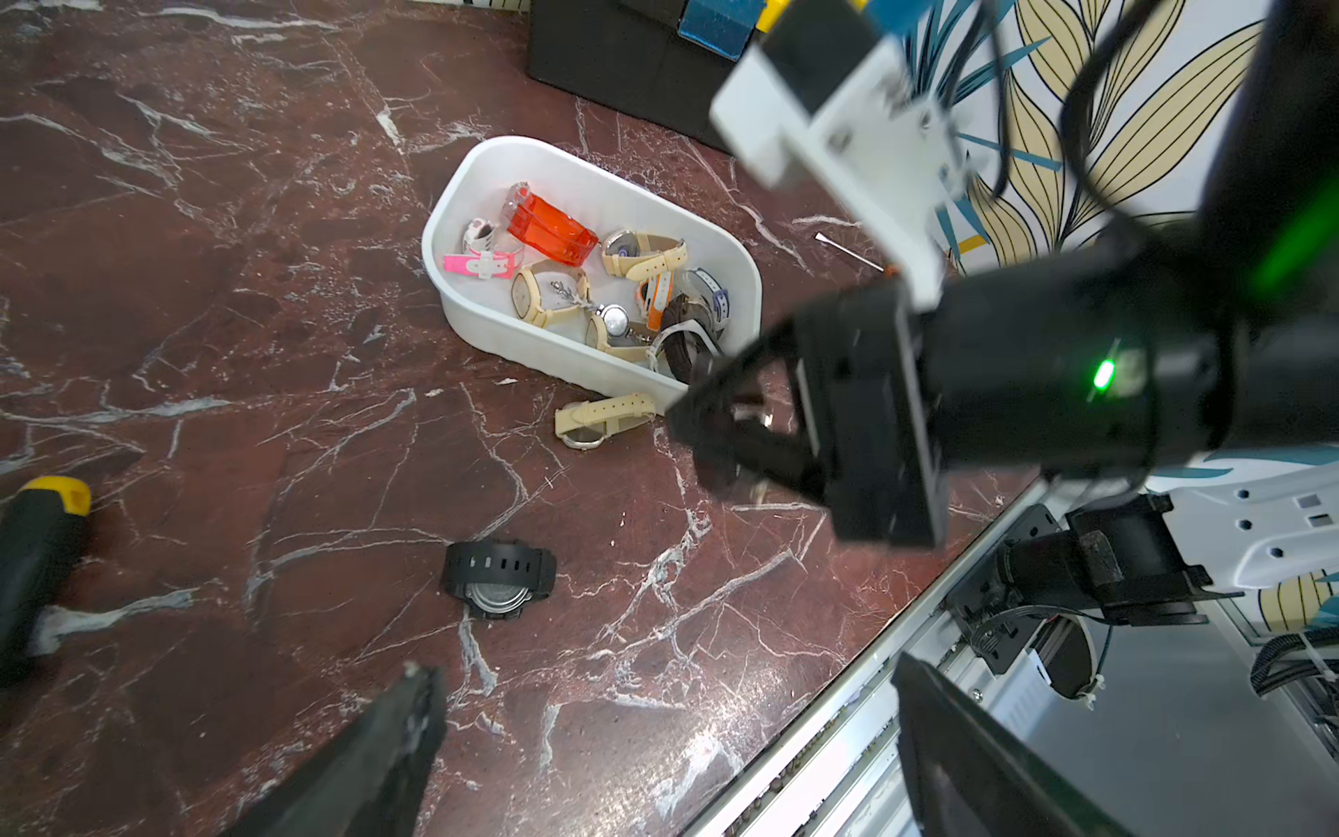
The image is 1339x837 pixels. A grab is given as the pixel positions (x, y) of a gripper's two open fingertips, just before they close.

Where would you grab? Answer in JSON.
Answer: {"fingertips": [[497, 612], [507, 533]]}

